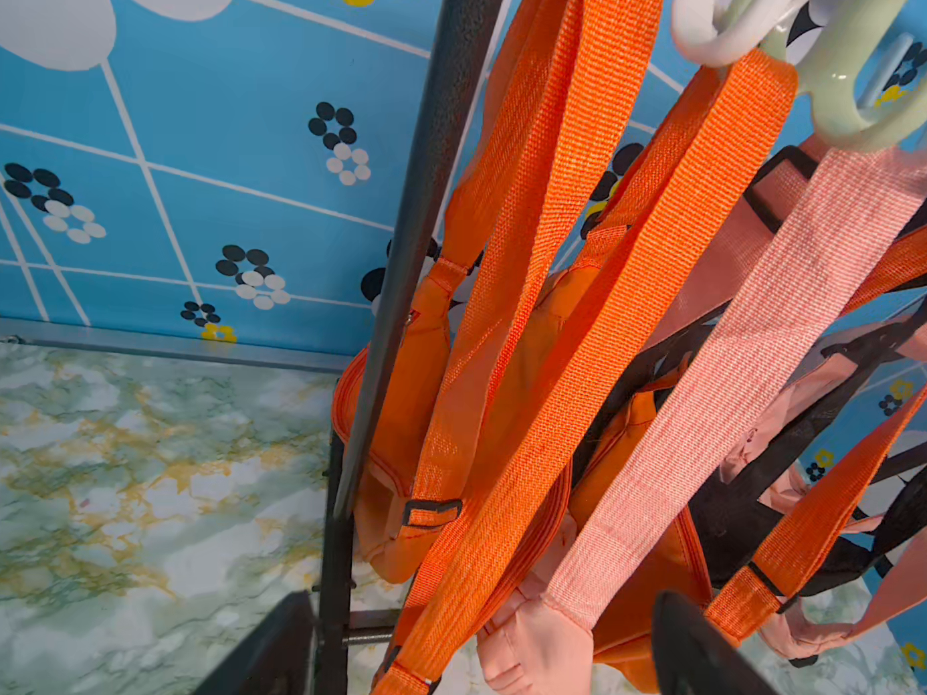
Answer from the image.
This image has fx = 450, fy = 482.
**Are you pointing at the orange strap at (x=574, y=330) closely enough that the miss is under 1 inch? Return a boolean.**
false

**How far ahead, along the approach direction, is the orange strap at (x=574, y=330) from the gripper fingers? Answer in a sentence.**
The fingertips would draw level with the orange strap at (x=574, y=330) after a forward move of 4.1 inches.

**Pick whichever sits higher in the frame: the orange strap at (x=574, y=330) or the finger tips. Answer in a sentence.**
The orange strap at (x=574, y=330) is higher in the frame.

